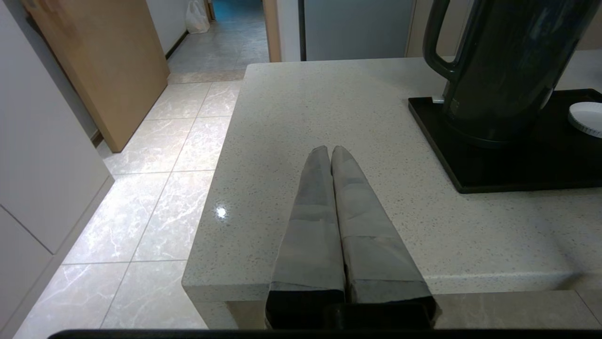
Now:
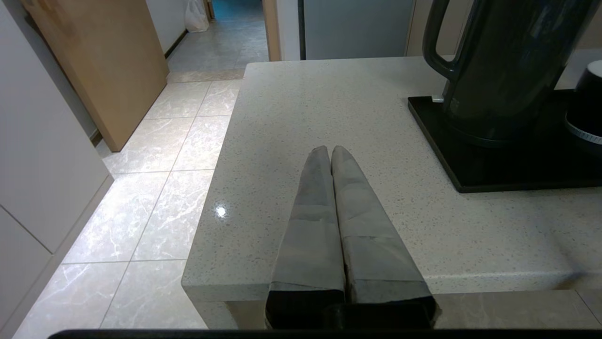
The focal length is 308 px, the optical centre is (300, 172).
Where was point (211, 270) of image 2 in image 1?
[212, 270]
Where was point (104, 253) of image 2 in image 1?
[104, 253]
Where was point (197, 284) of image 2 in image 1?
[197, 284]
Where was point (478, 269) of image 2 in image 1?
[478, 269]
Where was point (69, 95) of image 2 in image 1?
[70, 96]
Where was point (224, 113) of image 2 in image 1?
[224, 114]
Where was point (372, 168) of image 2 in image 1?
[372, 169]
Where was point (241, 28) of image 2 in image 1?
[241, 28]
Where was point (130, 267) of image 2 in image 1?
[131, 267]
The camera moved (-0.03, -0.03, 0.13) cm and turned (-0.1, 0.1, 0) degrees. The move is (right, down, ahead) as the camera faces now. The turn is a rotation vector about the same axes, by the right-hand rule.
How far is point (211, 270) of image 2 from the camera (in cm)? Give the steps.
In image 1: (212, 270)
Lens distortion: small
Corrected for the turn = (212, 270) rotated by (0.1, -0.1, 0) degrees = (211, 269)
Disparity in y = 269 - 270 = -1 px, too small to triangulate
Depth by eye: about 35.9 cm
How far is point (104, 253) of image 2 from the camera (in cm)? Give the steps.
In image 1: (104, 253)
Lens distortion: small
Corrected for the turn = (104, 253) rotated by (0.1, -0.1, 0) degrees = (103, 253)
Disparity in x = 103 - 104 = -1 px, too small to triangulate
Depth by eye: about 137.8 cm
